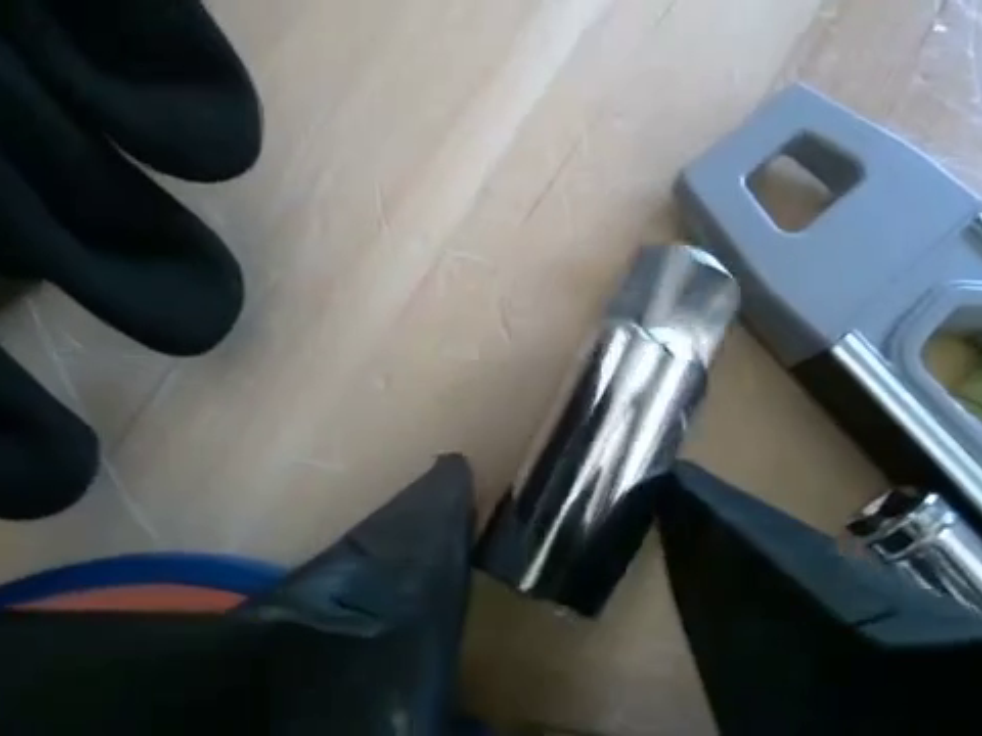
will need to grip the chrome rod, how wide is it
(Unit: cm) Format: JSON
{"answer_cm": 1.8}
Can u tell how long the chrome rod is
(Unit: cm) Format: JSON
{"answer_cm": 5.9}
